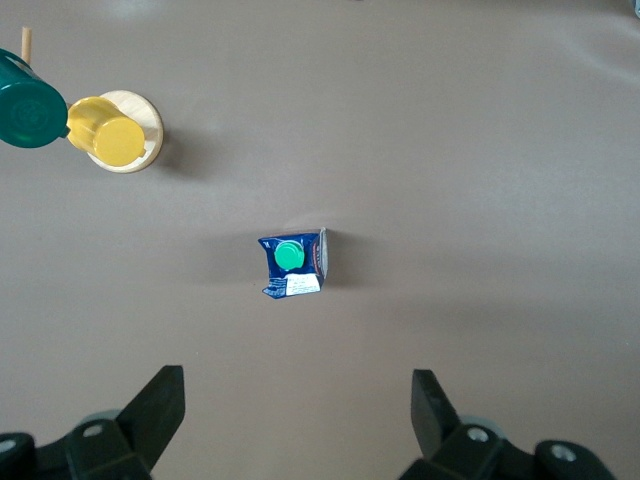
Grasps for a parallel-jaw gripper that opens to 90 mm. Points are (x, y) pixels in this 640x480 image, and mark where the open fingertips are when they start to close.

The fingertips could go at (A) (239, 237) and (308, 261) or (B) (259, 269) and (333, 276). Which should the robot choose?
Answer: B

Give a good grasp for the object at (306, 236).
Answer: [[262, 267], [325, 260]]

